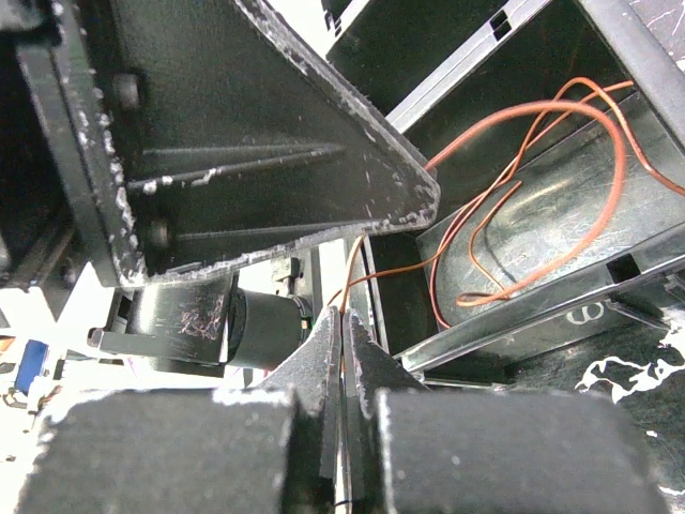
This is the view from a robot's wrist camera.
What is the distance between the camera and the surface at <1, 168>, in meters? I'd say 0.064 m.
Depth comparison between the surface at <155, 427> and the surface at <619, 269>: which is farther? It would be the surface at <619, 269>.
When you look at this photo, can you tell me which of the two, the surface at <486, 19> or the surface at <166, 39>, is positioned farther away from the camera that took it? The surface at <486, 19> is further away.
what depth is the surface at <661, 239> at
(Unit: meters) 0.108 m, roughly.
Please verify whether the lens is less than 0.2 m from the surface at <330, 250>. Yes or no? no
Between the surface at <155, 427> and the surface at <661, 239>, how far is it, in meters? Around 0.124 m.
